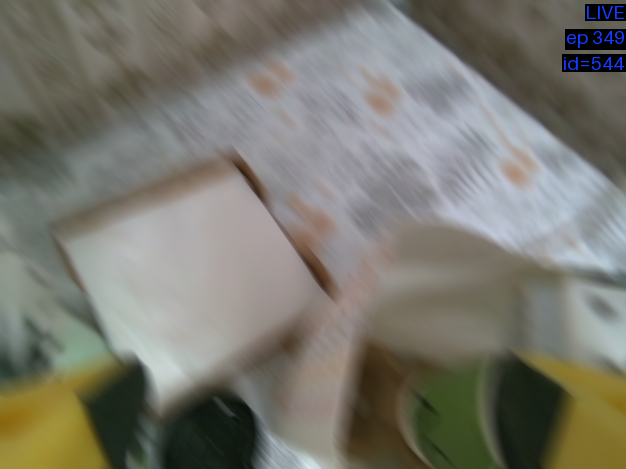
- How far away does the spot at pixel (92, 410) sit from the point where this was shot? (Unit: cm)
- Depth: 7.3 cm.
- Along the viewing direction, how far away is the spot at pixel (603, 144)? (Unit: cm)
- It's roughly 66.2 cm from the lens.
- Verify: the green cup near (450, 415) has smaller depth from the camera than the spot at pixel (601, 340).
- no
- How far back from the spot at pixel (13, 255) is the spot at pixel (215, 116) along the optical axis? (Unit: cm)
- I'd say 32.0 cm.
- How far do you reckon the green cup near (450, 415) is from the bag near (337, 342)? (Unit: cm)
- Close to 7.8 cm.
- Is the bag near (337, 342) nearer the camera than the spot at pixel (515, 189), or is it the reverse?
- Should be the bag near (337, 342).
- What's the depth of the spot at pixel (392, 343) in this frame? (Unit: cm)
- Roughly 37.4 cm from the viewpoint.
